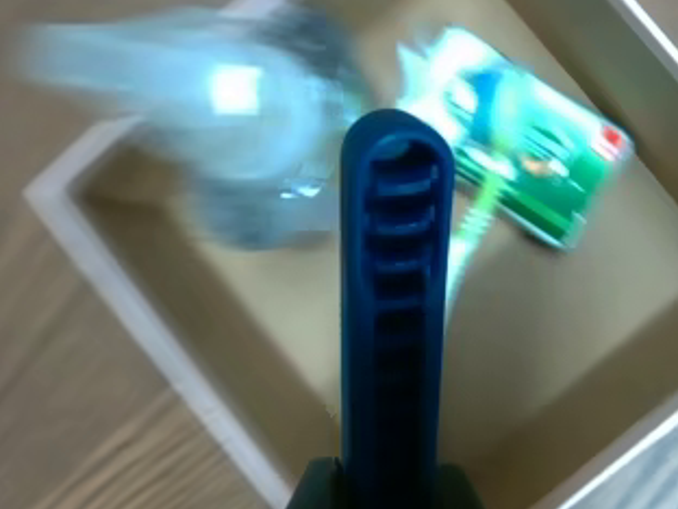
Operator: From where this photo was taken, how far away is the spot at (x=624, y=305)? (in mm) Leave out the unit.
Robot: 307
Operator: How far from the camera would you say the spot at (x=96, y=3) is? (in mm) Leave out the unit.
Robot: 344
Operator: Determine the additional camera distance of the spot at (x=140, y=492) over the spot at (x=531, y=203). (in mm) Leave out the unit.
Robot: 59
